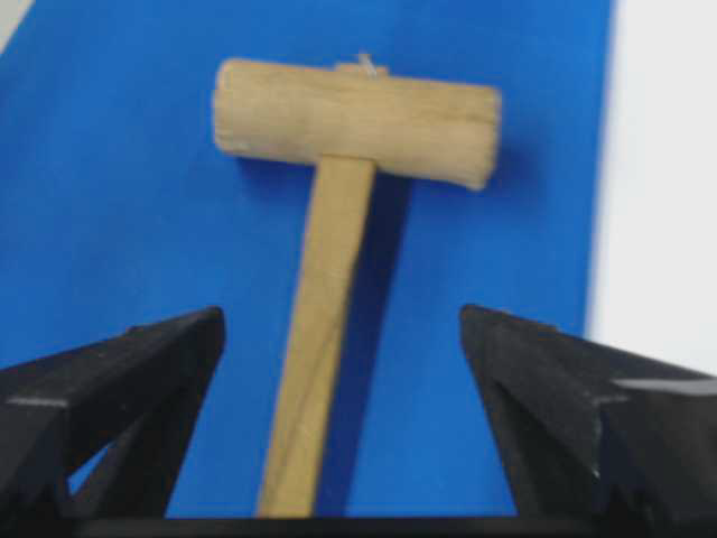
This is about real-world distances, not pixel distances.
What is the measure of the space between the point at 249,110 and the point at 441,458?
0.16 meters

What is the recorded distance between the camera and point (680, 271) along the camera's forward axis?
31.4 cm

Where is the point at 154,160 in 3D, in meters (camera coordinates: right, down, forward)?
(-0.095, -0.057, 0.348)

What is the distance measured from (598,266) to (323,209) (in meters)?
0.12

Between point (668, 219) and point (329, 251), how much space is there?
0.15m

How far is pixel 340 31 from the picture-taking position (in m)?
0.38

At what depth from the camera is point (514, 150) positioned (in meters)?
0.35

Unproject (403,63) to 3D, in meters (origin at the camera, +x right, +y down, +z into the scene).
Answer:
(0.026, -0.112, 0.375)

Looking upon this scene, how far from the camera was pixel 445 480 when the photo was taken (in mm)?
275

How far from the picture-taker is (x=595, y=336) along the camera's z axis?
0.30 metres

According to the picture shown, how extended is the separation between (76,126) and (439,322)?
0.659ft

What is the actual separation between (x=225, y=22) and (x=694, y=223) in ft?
0.83

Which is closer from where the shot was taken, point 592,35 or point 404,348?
point 404,348

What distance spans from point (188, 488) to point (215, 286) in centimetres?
8.6

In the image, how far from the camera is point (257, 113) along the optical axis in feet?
1.01

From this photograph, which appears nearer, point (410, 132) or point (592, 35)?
point (410, 132)

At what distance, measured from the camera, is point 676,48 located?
0.38 meters

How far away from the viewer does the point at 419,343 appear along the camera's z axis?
0.30m

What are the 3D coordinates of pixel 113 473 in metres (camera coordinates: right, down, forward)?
(-0.040, 0.033, 0.123)

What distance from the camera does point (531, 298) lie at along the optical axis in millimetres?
311
